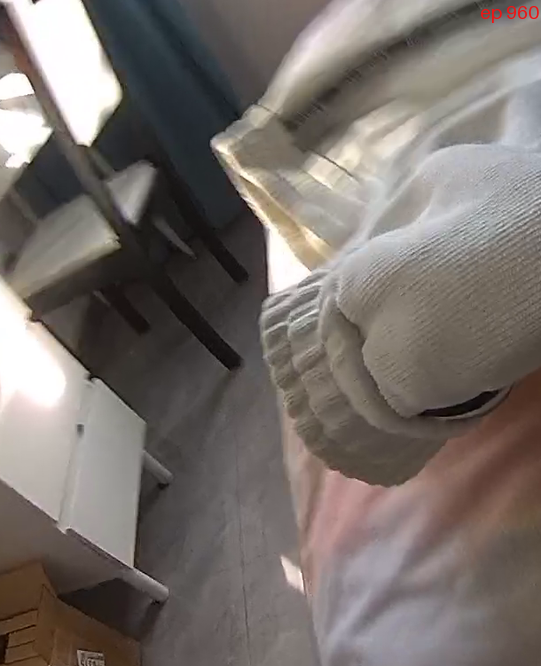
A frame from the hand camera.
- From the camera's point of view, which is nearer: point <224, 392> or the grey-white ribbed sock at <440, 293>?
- The grey-white ribbed sock at <440, 293>.
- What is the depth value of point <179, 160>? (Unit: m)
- 1.89 m.
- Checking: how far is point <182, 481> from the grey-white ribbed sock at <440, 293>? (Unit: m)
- 1.36 m.
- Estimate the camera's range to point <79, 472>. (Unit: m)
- 1.16 m.
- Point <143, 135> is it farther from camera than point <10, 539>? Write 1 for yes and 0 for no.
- 1
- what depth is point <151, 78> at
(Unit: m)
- 1.76 m.
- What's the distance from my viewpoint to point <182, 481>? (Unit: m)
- 1.40 m.
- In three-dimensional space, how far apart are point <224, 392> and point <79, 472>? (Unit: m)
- 0.46 m.
